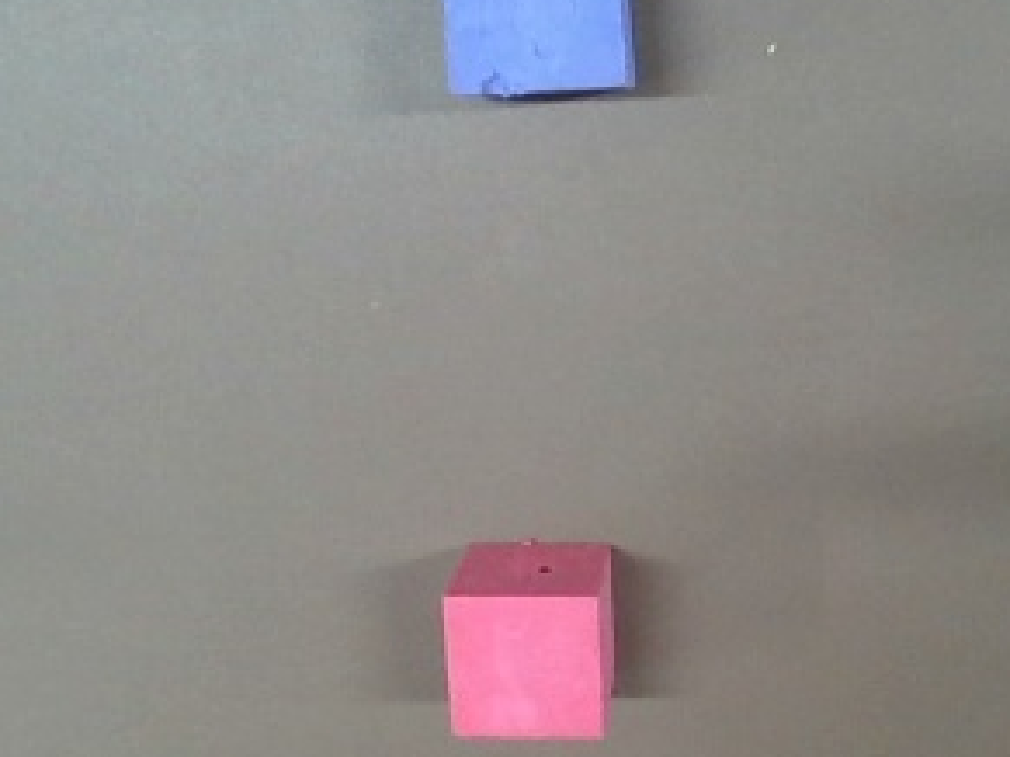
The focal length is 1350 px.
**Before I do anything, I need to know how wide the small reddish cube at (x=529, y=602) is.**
0.064 m

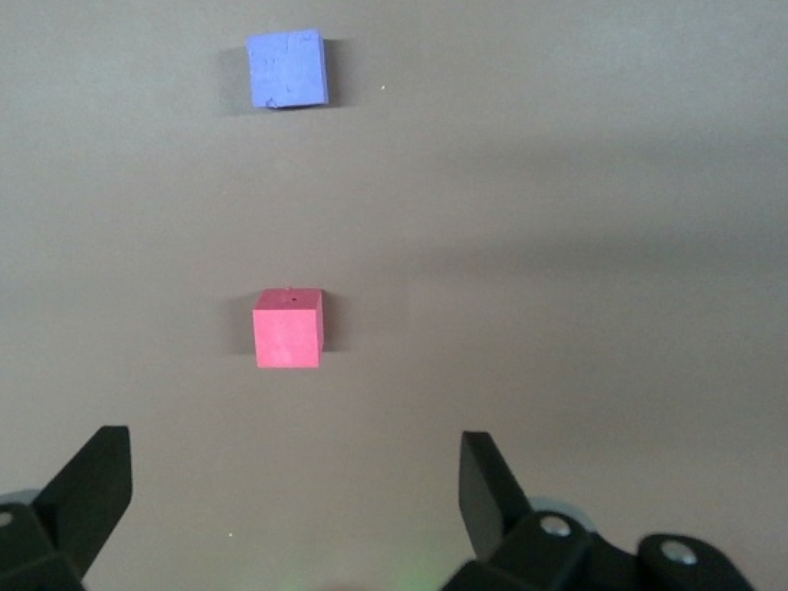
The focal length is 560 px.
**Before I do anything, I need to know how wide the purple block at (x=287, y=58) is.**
0.062 m

